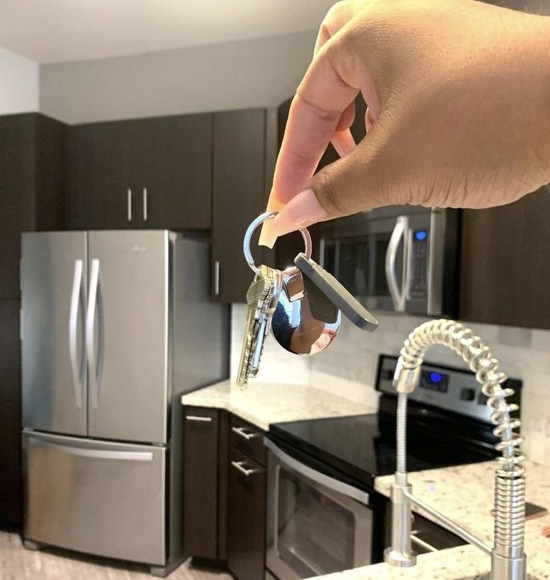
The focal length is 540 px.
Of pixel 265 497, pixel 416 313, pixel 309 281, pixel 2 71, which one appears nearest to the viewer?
pixel 309 281

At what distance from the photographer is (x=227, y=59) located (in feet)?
10.1

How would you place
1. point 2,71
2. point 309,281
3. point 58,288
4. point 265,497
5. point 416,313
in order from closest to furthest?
point 309,281, point 416,313, point 265,497, point 58,288, point 2,71

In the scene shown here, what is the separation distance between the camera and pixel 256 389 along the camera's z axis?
2.80m

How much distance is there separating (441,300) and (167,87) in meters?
2.28

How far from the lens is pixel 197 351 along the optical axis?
2725 mm

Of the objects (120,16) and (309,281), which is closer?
(309,281)

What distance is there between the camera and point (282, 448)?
6.56 ft

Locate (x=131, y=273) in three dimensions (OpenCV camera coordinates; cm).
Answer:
(-65, -8, 247)

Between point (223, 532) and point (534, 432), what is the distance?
4.93 feet

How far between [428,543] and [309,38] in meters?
2.50

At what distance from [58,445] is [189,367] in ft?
2.39

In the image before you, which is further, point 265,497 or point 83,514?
point 83,514

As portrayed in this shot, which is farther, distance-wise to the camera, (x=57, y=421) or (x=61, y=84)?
(x=61, y=84)

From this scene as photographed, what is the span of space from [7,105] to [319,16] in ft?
6.28

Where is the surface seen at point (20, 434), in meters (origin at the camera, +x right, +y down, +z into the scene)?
(-1.32, 0.75, 2.81)

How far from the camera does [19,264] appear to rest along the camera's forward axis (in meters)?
2.80

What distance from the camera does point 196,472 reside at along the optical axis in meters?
2.56

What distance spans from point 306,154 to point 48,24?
285cm

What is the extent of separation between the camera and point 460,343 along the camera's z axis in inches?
28.3

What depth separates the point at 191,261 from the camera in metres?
2.64

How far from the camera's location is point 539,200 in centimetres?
140

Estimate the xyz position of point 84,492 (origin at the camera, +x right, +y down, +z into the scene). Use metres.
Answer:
(-0.91, 0.97, 2.59)
